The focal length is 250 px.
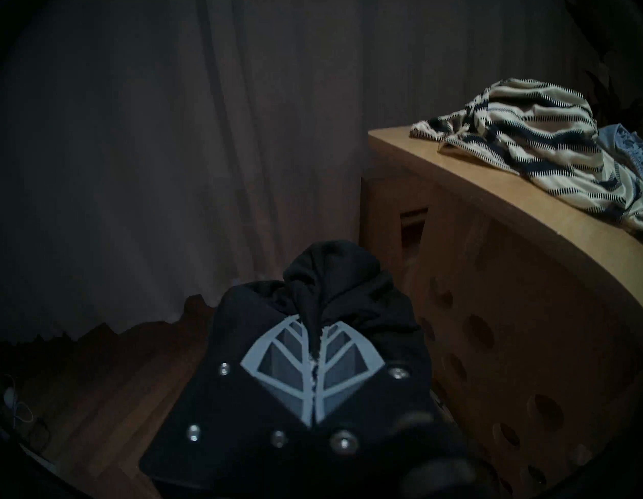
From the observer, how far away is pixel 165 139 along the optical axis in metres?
0.678

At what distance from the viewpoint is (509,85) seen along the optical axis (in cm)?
22.8

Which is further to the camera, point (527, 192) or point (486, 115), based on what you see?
point (486, 115)

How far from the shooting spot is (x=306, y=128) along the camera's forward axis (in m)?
0.818

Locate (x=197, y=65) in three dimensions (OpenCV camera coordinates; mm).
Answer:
(-335, -500, 593)

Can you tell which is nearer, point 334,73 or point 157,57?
point 157,57

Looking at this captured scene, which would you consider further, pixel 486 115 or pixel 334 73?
pixel 334 73

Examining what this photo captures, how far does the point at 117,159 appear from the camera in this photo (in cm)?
65.3

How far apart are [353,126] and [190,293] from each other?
94.9 centimetres

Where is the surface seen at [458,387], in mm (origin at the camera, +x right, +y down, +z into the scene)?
(225, 226, 374)

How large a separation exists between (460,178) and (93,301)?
1.248 meters

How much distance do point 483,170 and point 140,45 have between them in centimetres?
84.2

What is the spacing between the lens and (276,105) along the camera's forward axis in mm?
732

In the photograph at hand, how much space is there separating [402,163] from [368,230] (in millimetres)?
805

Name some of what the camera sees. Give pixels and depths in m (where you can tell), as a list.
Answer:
- cream striped garment (527,138): 0.201 m
- black garment (333,273)

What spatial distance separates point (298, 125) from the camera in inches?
31.46

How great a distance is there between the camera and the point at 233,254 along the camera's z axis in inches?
38.42

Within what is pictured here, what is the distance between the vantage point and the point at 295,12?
2.014ft
